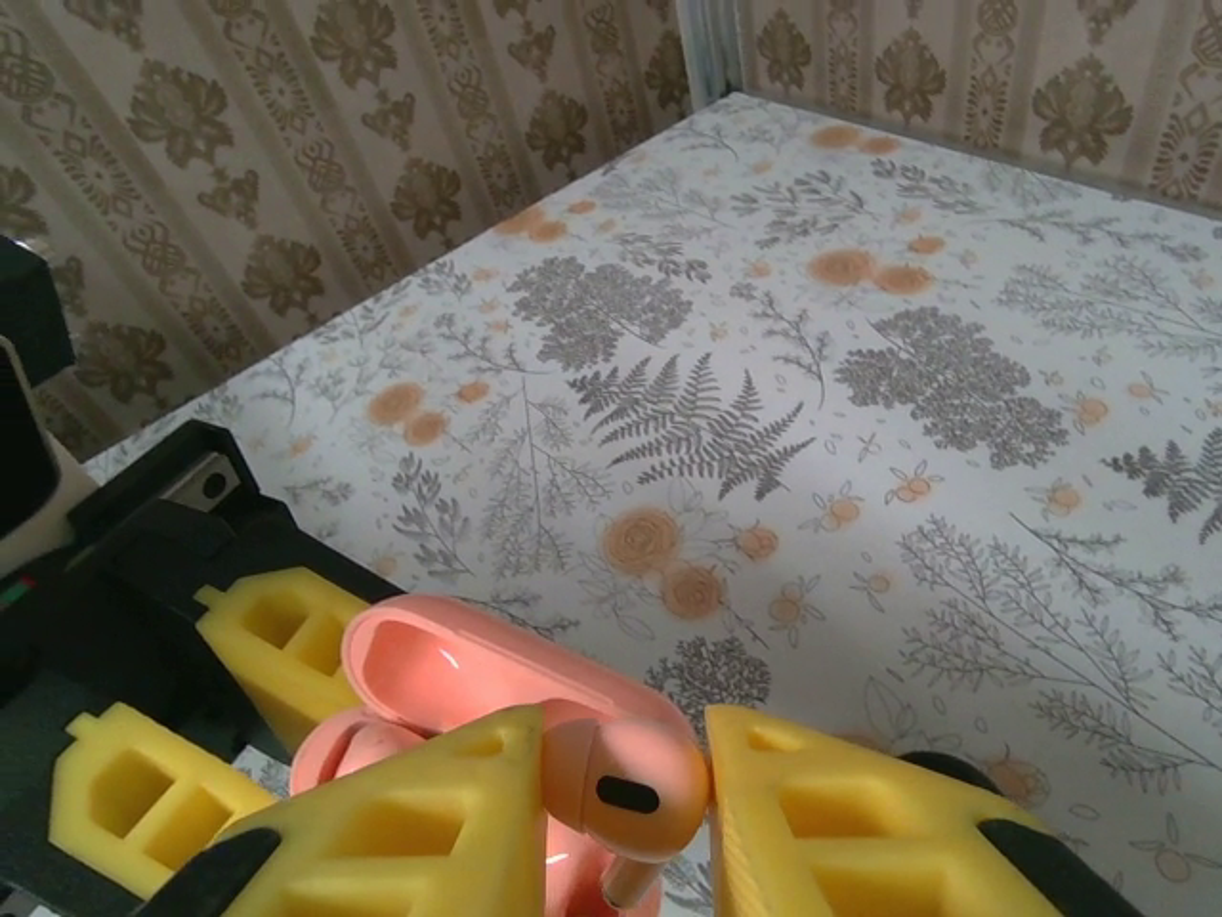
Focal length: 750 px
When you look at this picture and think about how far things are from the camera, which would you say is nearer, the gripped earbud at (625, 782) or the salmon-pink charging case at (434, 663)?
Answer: The gripped earbud is nearer the lens.
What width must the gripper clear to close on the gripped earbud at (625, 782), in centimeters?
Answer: 1.7 centimeters, roughly.
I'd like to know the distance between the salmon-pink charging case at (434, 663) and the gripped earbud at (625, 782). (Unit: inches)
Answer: That's roughly 1.8 inches.
